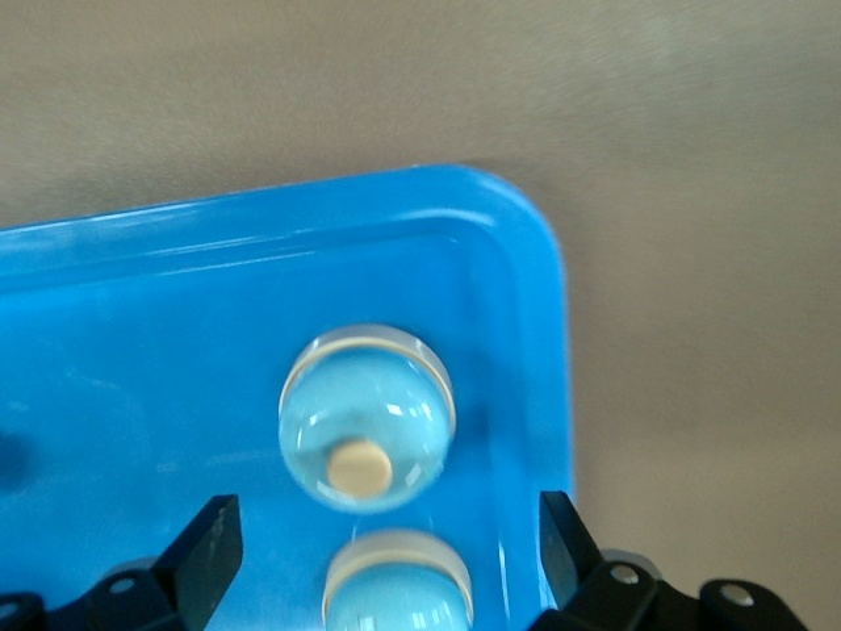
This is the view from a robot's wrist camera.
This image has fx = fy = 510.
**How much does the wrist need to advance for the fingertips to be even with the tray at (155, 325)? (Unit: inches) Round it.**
roughly 1 inch

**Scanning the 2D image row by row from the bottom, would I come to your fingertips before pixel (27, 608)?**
no

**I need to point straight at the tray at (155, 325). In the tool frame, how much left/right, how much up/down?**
3.4 inches to the left, then 2.1 inches up

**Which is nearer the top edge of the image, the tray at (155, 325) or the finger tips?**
the tray at (155, 325)

